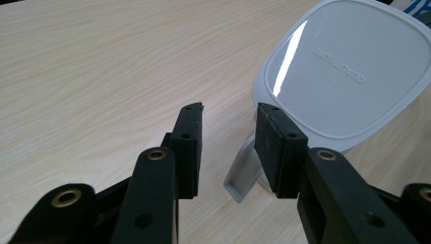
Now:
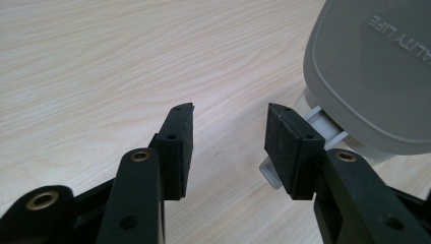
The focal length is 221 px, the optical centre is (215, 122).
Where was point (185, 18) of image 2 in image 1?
[155, 46]
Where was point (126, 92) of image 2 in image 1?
[101, 123]
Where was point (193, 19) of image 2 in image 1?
[162, 46]
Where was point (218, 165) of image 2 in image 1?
hidden
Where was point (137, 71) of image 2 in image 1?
[111, 103]
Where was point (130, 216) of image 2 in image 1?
on the gripper
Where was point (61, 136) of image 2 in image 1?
[41, 173]
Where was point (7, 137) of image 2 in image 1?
out of view
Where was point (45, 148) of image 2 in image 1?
[25, 186]
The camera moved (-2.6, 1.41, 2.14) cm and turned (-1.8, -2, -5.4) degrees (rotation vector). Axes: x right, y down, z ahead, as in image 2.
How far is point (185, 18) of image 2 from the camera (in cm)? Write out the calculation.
Same point in image 1: (155, 46)
Lens distortion: small
Without the rotation = (155, 46) rotated by (1.8, 2, 5.4) degrees = (170, 34)
Disparity in y = 34 - 18 = 16 px
Pixels from centre = 34 - 122 = -88 px
Depth = (focal length * move down - pixels from centre * move ahead) / disparity = (221 * 1.41 - (-88) * 2.14) / 16 = (311.61 - (-188.32)) / 16 = 499.93 / 16 = 31.2 cm
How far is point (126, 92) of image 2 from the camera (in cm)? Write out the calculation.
Same point in image 1: (101, 123)
Lens distortion: small
Without the rotation = (101, 123) rotated by (1.8, 2, 5.4) degrees = (111, 106)
Disparity in x = 111 - 126 = -15 px
Pixels from centre = 111 - 215 = -104 px
Depth = (focal length * move right - pixels from centre * move ahead) / disparity = (221 * (-2.6) - (-104) * 2.14) / (-15) = (-574.6 - (-222.56)) / (-15) = -352.04 / (-15) = 23.5 cm
